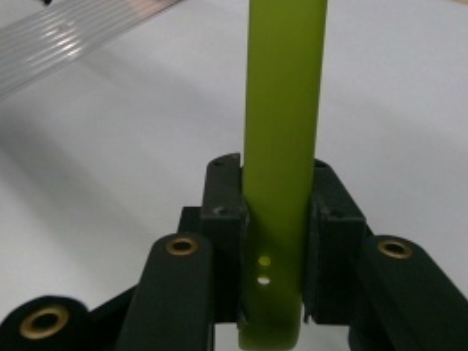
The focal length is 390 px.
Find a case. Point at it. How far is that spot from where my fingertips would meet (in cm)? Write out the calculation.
Where the fingertips would meet: pixel (258, 179), depth ≈ 11.2 cm
Case: pixel (280, 122), depth ≈ 7.7 cm
Ahead = object depth − fingertip depth = 7.7 − 11.2 = -3.5 cm
Right of the fingertips ≈ 0.2 cm
Down from the fingertips ≈ -1.3 cm
Total distance = √(ahead² + right² + down²) = √((-3.5)² + 0.2² + (-1.3)²) = 3.7 cm
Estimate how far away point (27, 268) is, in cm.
18.1
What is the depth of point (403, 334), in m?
0.05
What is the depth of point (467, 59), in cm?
27.2
